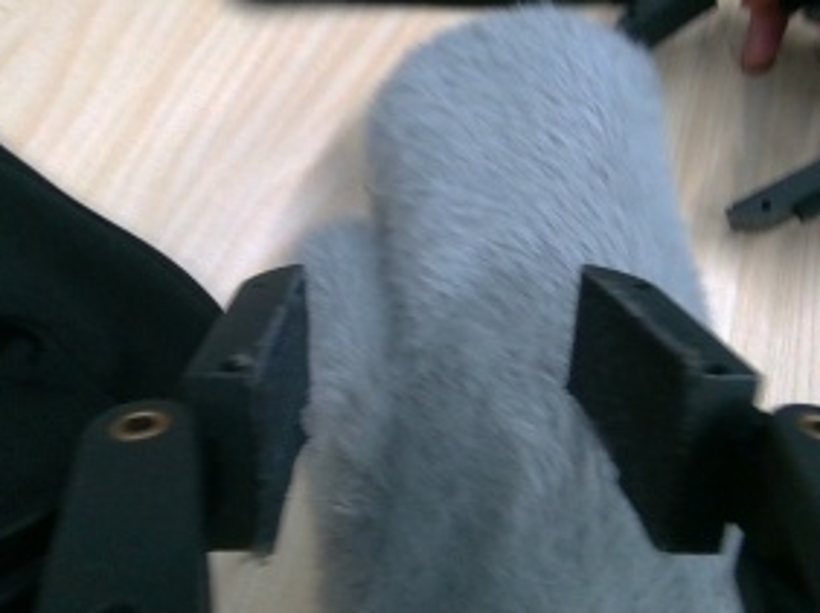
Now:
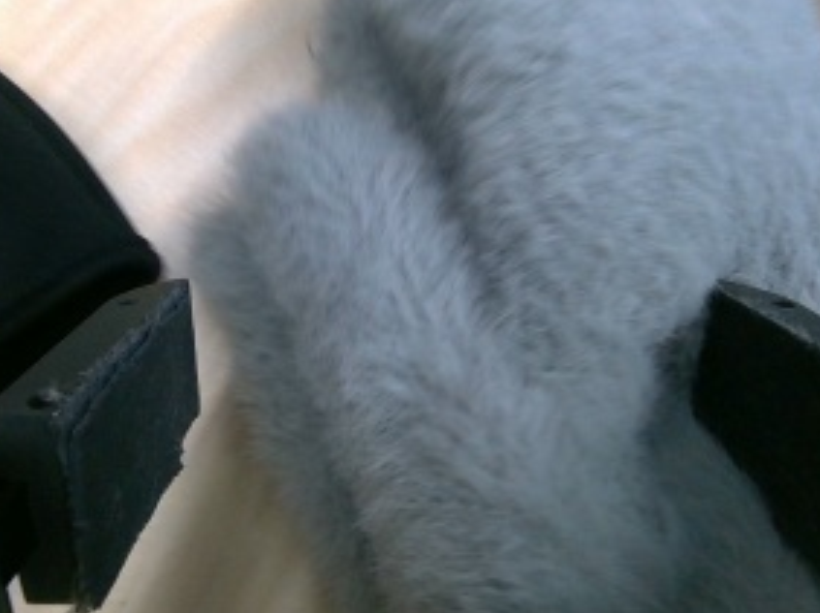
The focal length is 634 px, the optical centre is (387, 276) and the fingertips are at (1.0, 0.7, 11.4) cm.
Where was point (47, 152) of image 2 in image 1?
[187, 294]
